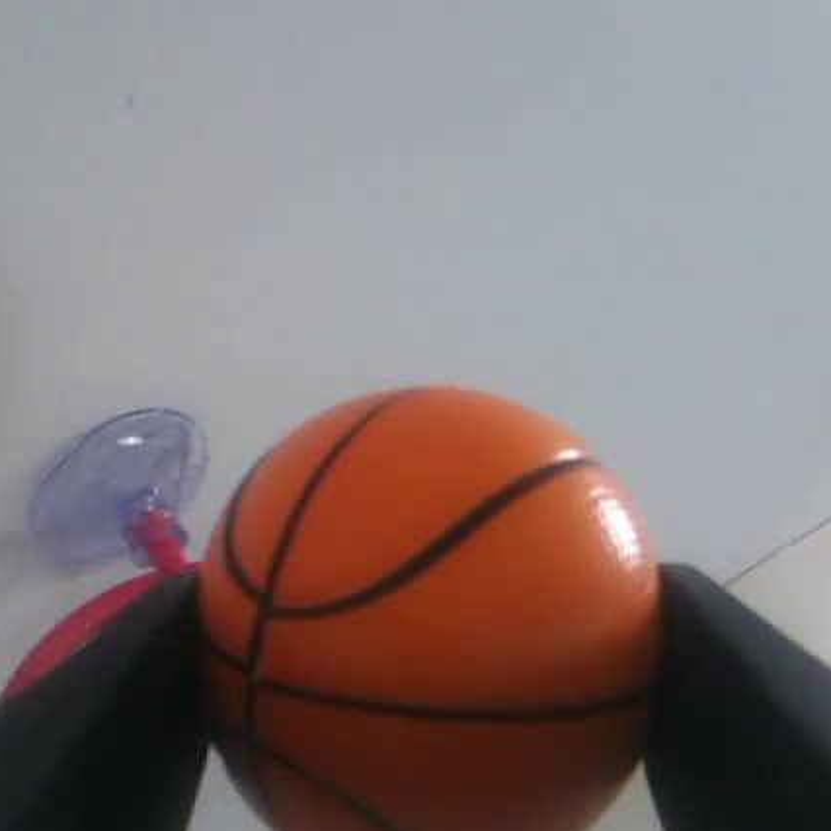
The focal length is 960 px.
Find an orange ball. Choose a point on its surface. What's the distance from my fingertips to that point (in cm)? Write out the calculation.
Where the fingertips would meet: pixel (438, 680), depth ≈ 12.0 cm
Orange ball: pixel (432, 580), depth ≈ 9.8 cm
Forward = object depth - fingertip depth = 9.8 - 12.0 = -2.2 cm
Right of the fingertips ≈ -0.1 cm
Down from the fingertips ≈ -1.6 cm
Straight-line distance = √(forward² + right² + down²) = √((-2.2)² + (-0.1)² + (-1.6)²) = 2.7 cm
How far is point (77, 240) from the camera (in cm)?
15.5
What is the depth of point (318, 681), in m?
0.097
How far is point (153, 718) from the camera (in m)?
0.094
